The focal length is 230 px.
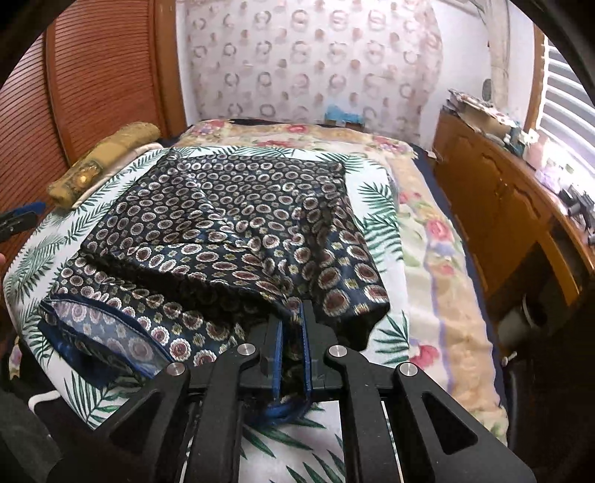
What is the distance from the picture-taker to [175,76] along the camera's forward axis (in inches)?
59.07

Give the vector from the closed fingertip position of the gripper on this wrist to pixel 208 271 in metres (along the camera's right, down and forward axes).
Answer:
(-0.056, -0.020, 0.015)

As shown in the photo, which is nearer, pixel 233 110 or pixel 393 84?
pixel 393 84

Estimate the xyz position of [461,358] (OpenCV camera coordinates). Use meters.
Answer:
(0.380, 0.250, 0.357)

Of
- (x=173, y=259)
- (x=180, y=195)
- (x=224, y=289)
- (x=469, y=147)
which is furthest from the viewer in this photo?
(x=469, y=147)

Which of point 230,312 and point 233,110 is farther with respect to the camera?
point 233,110

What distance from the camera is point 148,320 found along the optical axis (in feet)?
0.45

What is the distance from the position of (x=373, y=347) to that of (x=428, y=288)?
0.44m

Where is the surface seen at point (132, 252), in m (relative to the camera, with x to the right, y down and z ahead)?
(-0.142, 0.006, 0.169)

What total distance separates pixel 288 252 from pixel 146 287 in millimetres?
124

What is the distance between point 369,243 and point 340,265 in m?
0.10

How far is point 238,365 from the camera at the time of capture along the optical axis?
2.62 inches

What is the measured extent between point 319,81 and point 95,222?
202.0cm

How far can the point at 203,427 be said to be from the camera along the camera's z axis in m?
0.04

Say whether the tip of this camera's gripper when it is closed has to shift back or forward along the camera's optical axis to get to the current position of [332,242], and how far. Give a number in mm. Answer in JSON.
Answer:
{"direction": "forward", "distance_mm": 31}

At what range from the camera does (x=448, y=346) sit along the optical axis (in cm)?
38.4

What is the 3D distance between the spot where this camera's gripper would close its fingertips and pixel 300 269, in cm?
5.3

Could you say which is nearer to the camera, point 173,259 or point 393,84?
point 173,259

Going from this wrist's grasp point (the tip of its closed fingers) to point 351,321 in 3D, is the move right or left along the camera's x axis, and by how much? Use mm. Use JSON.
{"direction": "right", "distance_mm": 31}

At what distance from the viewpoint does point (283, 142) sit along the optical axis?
114.6 centimetres

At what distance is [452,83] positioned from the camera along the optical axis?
1251 millimetres

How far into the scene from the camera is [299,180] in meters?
0.27

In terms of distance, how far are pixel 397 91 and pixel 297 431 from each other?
219.6cm

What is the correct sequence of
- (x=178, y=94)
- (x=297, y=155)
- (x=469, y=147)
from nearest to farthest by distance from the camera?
(x=297, y=155) < (x=469, y=147) < (x=178, y=94)

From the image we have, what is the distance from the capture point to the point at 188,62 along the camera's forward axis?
1.55 m

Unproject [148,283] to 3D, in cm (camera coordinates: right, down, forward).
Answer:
(-11.3, 2.9, 15.5)

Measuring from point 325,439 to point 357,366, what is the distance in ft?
0.32
